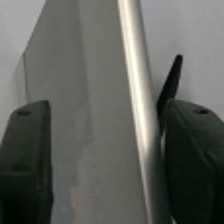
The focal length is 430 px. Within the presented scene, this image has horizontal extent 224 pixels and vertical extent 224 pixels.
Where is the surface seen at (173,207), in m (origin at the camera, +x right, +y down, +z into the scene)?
(0.013, 0.020, 0.090)

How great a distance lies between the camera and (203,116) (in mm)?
94

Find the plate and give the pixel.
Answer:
(99,18)

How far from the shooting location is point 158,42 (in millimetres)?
264

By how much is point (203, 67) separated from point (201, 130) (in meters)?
0.185

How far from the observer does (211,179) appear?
7.5 centimetres

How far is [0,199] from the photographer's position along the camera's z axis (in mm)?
73

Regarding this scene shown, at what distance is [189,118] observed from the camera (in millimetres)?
92

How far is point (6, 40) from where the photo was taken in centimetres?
25.3

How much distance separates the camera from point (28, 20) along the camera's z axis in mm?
256

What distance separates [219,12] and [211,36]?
0.017 meters

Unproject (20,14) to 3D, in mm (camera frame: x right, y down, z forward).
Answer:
(-56, -60, 256)

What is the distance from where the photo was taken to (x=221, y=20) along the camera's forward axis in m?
0.273
